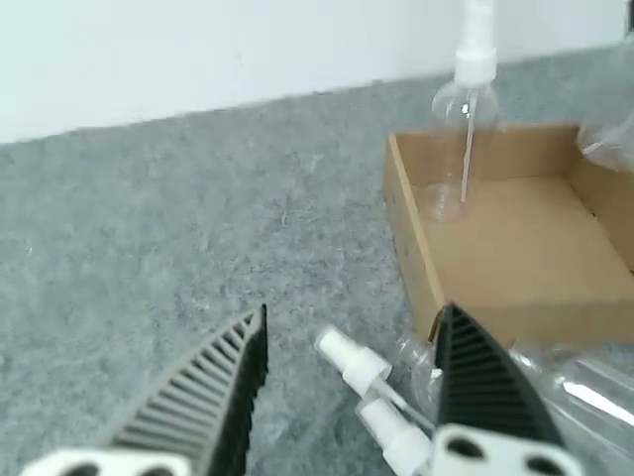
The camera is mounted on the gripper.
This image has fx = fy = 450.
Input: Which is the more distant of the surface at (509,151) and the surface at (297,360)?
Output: surface at (509,151)
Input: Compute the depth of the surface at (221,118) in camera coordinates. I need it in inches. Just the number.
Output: 17.2
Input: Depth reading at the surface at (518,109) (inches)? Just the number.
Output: 17.0
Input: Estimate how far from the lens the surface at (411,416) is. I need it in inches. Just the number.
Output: 9.2
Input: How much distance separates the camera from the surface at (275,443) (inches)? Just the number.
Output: 8.9
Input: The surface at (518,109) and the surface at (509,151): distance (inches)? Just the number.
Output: 4.8
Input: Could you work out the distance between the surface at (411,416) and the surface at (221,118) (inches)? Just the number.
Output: 12.8
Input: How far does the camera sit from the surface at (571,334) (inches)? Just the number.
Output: 9.5
